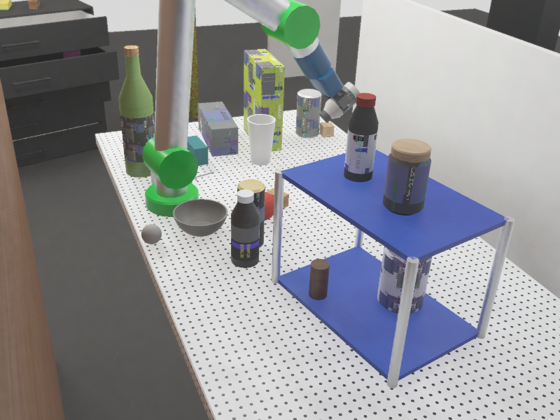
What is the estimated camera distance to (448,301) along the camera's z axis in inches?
43.30

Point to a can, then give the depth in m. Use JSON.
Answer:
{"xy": [308, 113], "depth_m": 1.678}

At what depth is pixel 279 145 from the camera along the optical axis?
1.63m

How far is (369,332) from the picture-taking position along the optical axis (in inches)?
39.65

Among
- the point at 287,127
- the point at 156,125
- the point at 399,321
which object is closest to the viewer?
the point at 399,321

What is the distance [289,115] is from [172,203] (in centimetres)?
66.8

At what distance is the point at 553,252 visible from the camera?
1.31 meters

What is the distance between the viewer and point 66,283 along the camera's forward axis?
2363mm

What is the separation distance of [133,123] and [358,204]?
0.68 m

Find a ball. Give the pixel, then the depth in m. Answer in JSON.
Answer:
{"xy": [151, 234], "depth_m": 1.204}

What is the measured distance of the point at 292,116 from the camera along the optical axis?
1.86 metres

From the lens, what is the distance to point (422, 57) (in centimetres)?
161.7

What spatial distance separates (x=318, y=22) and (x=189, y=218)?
1.596ft

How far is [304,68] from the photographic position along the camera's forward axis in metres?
1.36

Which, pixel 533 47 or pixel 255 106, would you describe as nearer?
pixel 533 47

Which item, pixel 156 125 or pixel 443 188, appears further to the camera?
pixel 156 125

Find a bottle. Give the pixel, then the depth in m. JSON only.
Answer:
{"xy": [135, 115], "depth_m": 1.400}

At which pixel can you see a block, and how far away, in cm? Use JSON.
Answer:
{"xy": [198, 150], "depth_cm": 152.1}

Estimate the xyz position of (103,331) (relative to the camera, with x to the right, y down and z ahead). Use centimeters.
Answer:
(-60.8, 41.8, 213.3)

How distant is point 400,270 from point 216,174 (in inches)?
25.11

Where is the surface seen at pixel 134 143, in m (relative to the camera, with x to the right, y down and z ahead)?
(-0.336, -0.153, 1.434)
